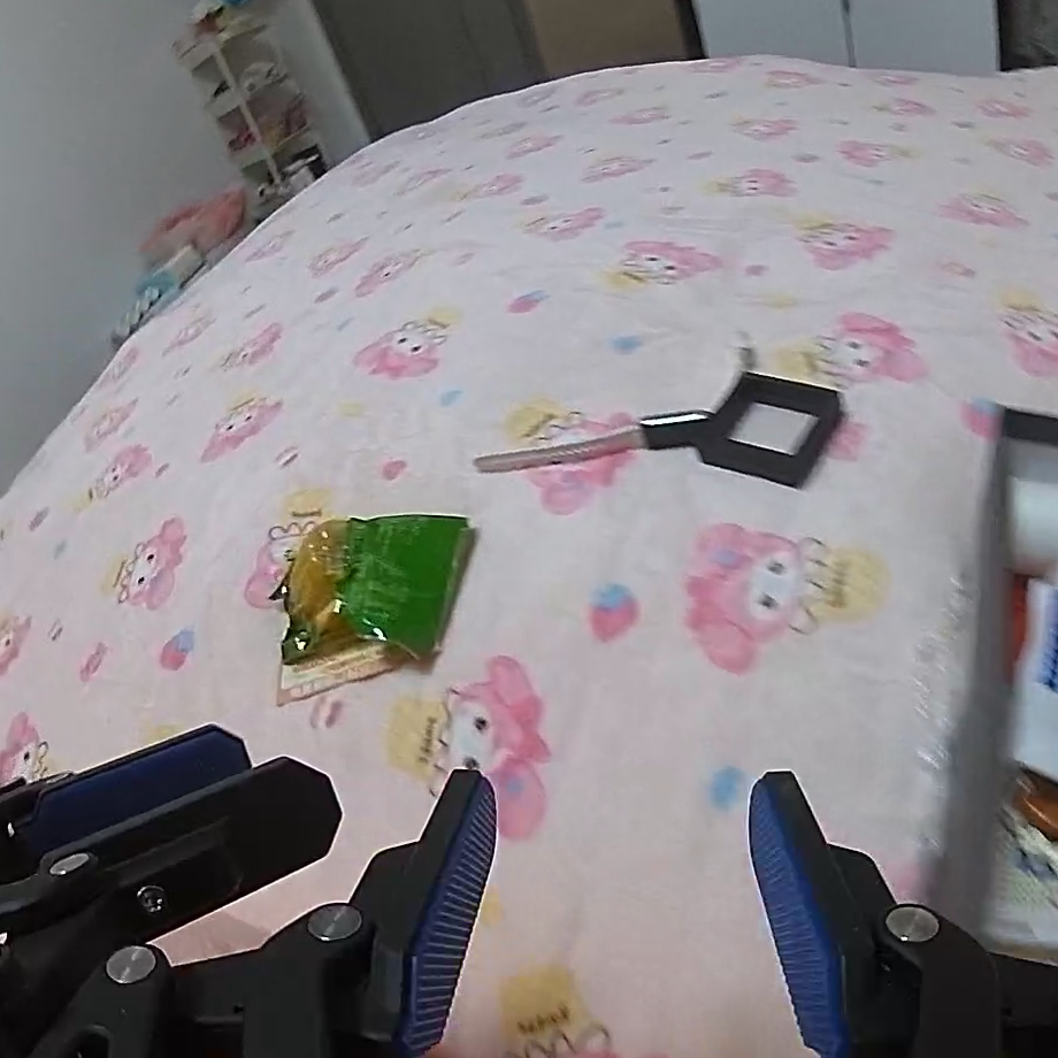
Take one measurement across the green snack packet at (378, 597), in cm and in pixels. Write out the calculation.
Real size ≈ 8.2 cm
Opposite edges: (368, 517), (386, 661)
Size in the image = √((386 - 368)² + (661 - 517)²) = 145 px
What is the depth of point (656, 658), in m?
0.340
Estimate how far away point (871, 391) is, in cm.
40.9
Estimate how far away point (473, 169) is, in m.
0.824
